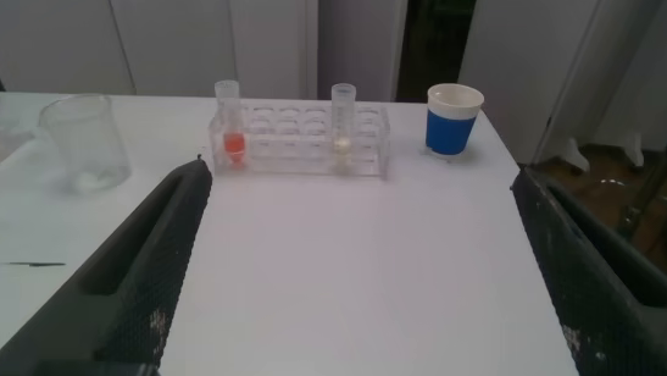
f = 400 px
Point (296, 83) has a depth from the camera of 121 centimeters.
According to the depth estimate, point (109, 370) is 6 centimeters from the camera.
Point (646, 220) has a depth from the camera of 149 centimeters.
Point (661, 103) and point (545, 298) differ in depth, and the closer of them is point (545, 298).
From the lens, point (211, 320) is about 37 centimeters away.
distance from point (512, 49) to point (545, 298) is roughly 137 centimeters
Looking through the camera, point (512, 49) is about 152 centimeters away.
